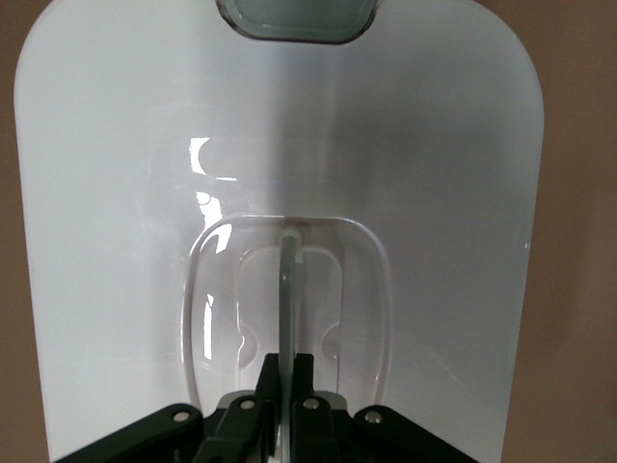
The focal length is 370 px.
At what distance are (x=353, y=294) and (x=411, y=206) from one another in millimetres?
55

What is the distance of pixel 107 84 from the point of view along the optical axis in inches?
6.42

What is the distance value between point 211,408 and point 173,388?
2.4 cm

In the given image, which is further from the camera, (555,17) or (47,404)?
(555,17)

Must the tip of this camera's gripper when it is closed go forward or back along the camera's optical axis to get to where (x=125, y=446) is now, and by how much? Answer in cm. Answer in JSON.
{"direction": "back", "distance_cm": 6.8}

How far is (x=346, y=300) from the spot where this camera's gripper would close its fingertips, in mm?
52

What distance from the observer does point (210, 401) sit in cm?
19.8

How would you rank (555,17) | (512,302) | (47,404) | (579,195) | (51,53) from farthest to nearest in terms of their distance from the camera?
(579,195)
(555,17)
(512,302)
(47,404)
(51,53)

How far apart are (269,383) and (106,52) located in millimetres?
154

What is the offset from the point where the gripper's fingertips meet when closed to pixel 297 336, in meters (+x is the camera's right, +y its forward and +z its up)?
(0.003, 0.033, 0.009)

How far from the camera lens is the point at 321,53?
0.172 metres

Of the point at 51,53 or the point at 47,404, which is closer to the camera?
the point at 51,53

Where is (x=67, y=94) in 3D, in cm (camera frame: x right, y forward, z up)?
(-10.6, 16.0, 6.1)

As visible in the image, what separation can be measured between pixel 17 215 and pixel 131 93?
0.643ft

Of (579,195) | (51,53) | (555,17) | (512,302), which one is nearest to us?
(51,53)

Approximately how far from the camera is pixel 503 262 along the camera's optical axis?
0.672 feet

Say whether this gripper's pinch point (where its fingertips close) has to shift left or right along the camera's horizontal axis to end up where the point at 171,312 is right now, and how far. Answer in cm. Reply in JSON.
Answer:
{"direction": "left", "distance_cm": 6.1}

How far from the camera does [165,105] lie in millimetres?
170

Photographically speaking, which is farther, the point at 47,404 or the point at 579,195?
the point at 579,195

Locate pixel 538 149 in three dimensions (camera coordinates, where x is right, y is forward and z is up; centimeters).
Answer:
(12.1, 19.7, 4.6)

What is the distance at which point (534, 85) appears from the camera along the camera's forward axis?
0.190m

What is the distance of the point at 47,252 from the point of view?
0.170m

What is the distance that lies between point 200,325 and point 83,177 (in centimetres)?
9.0

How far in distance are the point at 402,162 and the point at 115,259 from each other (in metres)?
0.149

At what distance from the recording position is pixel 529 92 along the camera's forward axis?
0.190 meters

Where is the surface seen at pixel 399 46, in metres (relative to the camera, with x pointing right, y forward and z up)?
(0.041, 0.175, 0.089)

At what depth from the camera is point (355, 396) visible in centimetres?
20.9
